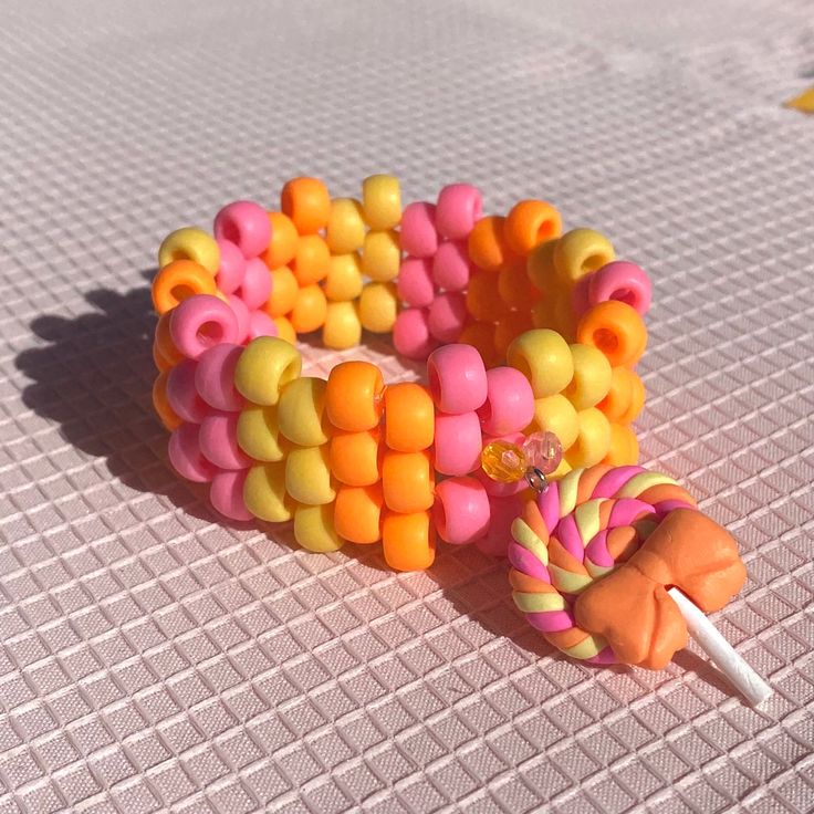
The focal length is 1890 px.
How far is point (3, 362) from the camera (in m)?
0.296
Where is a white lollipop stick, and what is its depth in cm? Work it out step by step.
Location: (721, 651)
Edge pixels: (669, 590), (763, 700)
Size in the image = √((763 − 669)² + (700 − 590)²) = 145 px
True size ≈ 1.8 cm
Distance = focal length × true size ÷ size in the image = 1890 × 1.8 ÷ 145 = 23.5 cm
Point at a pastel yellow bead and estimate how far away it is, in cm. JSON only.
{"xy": [542, 361], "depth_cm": 24.2}
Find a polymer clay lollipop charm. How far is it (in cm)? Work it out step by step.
Location: (626, 571)
Edge pixels: (524, 511), (770, 690)
Size in the image = √((770 − 524)² + (690 − 511)²) = 304 px
True size ≈ 3.7 cm
Distance = focal length × true size ÷ size in the image = 1890 × 3.7 ÷ 304 = 23.0 cm
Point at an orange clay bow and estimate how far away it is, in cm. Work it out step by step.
Location: (649, 582)
Edge pixels: (605, 637), (727, 533)
Size in the image = √((727 − 605)² + (637 − 533)²) = 160 px
True size ≈ 1.9 cm
Distance = focal length × true size ÷ size in the image = 1890 × 1.9 ÷ 160 = 22.4 cm
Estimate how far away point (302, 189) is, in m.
0.287
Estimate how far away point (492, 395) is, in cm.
24.0
